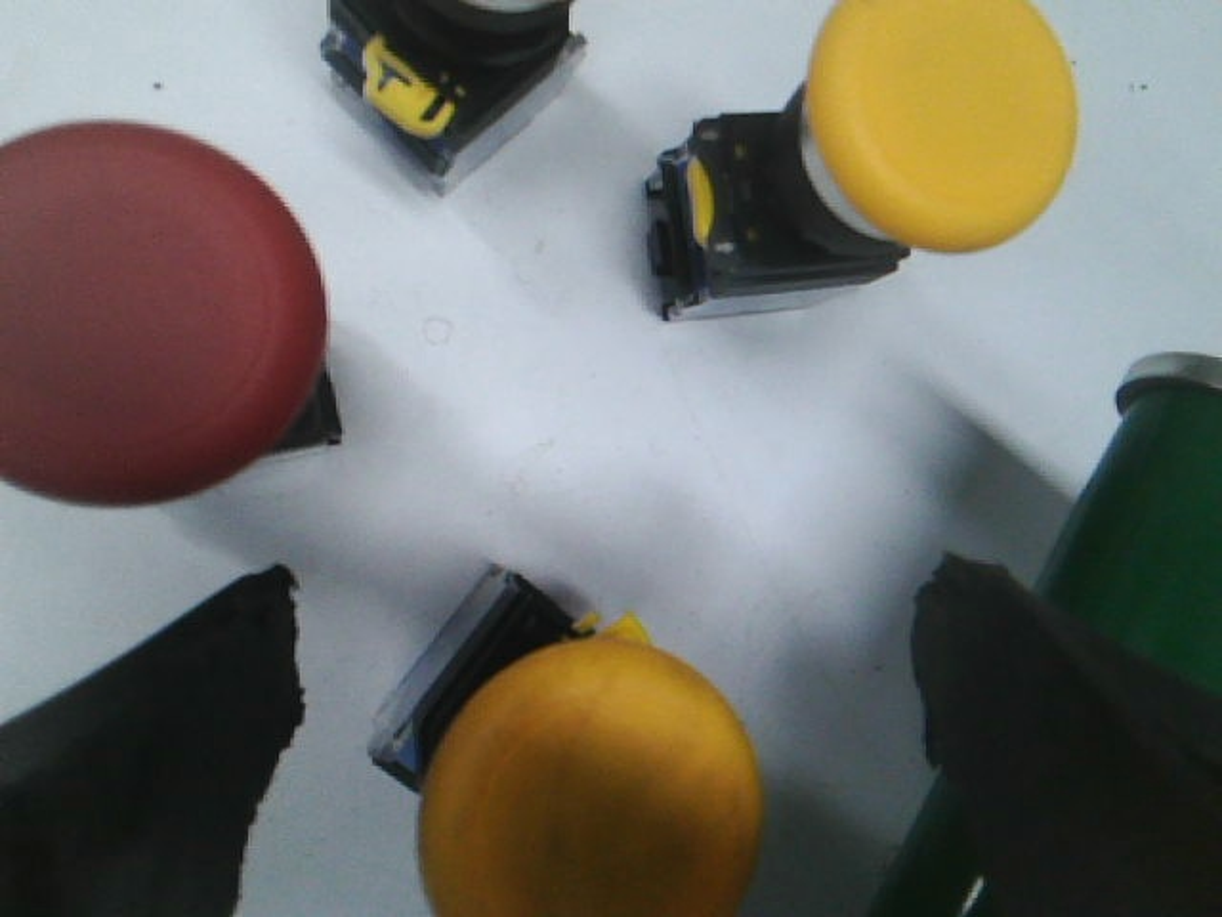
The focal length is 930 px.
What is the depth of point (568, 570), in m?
0.178
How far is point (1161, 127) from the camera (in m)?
0.227
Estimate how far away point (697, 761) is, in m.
0.103
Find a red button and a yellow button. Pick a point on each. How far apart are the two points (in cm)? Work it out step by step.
Red button: pixel (163, 306), depth ≈ 9.1 cm
Yellow button: pixel (940, 100), depth ≈ 11.9 cm
Gap in the image plane ≈ 9.0 cm
Depth gap = 11.9 - 9.1 = 2.8 cm
Straight-line distance = √(gap in the image plane² + depth gap²) = √(9.0² + 2.8²) = 9.4 cm
